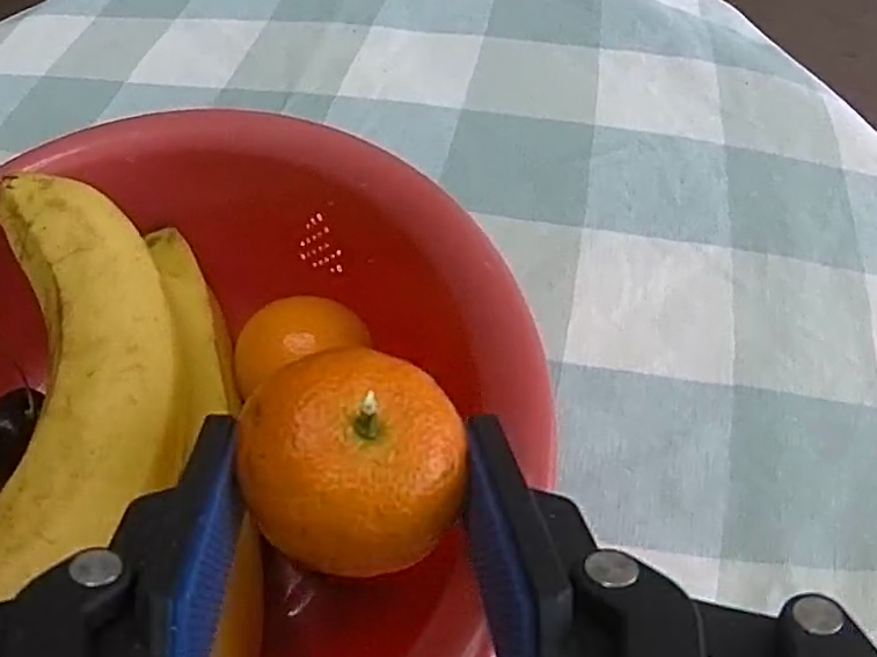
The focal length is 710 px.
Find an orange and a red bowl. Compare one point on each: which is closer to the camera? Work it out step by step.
Orange: pixel (353, 461), depth: about 10.1 cm
Red bowl: pixel (417, 230), depth: about 17.0 cm
Compare the depths: 10.1 < 17.0
Closer: orange
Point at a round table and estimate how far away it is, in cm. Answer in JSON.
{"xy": [753, 264], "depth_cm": 21.1}
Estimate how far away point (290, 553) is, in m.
0.10
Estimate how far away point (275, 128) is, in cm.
19.8
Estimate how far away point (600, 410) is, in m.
0.19
